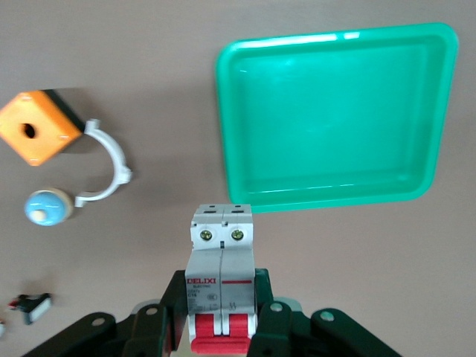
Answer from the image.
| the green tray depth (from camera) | 450 mm |
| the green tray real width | 332 mm |
